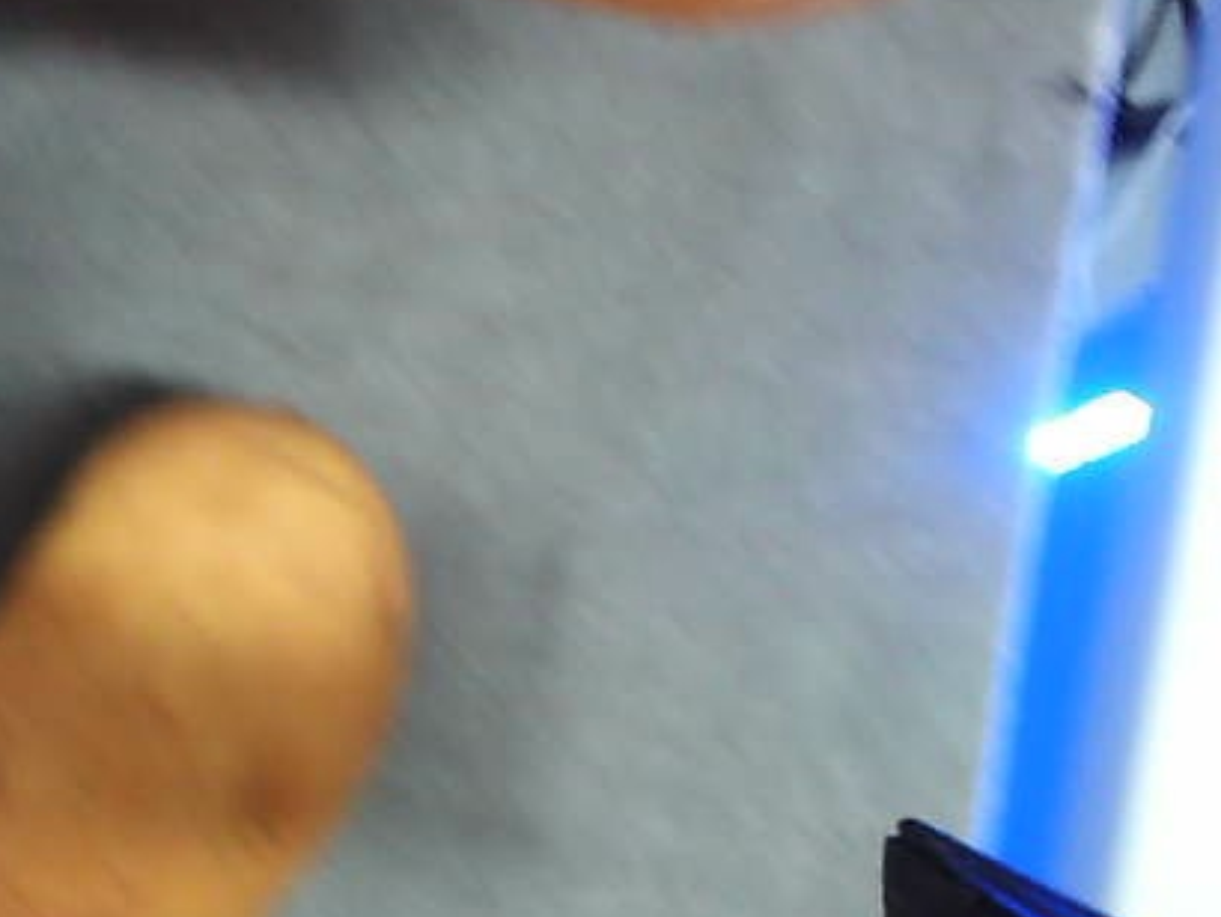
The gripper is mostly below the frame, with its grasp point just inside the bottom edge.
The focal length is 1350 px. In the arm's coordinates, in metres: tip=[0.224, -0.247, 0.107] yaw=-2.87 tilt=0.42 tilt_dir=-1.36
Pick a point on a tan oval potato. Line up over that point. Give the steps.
Tan oval potato: pixel (177, 680)
Where the gripper would land: (419, 793)
Offset right in the picture ≈ -0.032 m
Offset up in the picture ≈ 0.019 m
Picture right, in the arm's axes = (cos(yaw), sin(yaw)) = (cos(-2.87), sin(-2.87)) = (-0.963, -0.268)
Picture up, in the arm's axes = (-sin(yaw), cos(yaw)) = (0.268, -0.963)
Move = offset right · picture right + offset up · picture up = -0.032 · (-0.963, -0.268) + 0.019 · (0.268, -0.963) = (0.036, -0.010) m
Goal = tip + move = (0.224, -0.247) + (0.036, -0.010) = (0.260, -0.257) m
Distance to move = √(0.036² + (-0.010)²) = 0.037 m
Lined up to begin with (within 0.02 m)? 0.037 ≥ 0.02, so no
